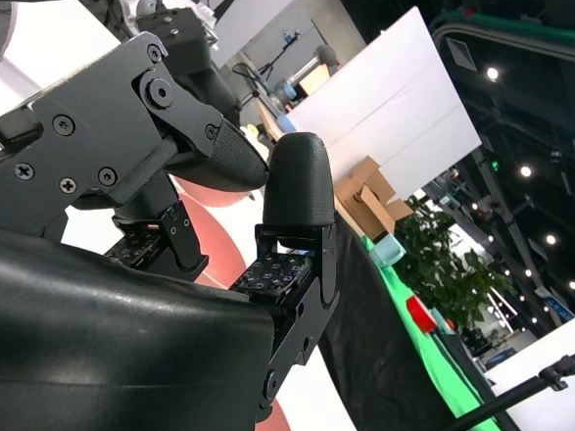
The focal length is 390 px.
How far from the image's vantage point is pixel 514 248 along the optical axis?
477.7 centimetres

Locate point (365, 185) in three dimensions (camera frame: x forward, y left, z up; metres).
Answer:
(2.383, -0.478, 0.182)

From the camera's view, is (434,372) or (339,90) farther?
(339,90)

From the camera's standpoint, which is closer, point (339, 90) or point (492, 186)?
point (339, 90)

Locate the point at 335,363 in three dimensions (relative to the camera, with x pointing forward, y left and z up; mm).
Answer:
(1038, -130, -403)

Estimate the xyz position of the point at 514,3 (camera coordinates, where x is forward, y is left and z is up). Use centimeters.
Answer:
(333.8, -193.9, 181.1)

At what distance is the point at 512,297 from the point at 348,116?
374.6 centimetres

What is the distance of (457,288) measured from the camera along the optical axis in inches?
134.84

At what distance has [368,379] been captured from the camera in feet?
3.104

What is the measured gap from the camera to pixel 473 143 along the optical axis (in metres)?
2.654

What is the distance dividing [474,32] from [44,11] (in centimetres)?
394.3

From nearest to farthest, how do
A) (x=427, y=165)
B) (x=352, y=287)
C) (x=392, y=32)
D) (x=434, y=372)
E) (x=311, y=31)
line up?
(x=434, y=372), (x=352, y=287), (x=392, y=32), (x=427, y=165), (x=311, y=31)

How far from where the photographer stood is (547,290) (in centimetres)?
469.1

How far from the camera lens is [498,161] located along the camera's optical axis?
185.44 inches

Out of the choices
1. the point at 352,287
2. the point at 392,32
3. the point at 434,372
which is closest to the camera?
the point at 434,372

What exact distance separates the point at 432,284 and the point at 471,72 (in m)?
2.396

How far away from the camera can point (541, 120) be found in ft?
12.492

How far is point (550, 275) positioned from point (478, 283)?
2.063 m

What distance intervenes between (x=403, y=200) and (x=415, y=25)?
3.656 ft

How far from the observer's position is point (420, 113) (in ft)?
8.197

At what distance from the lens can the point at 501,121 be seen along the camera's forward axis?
4.291m

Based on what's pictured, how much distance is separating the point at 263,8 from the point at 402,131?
162.4cm

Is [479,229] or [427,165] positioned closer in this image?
[427,165]
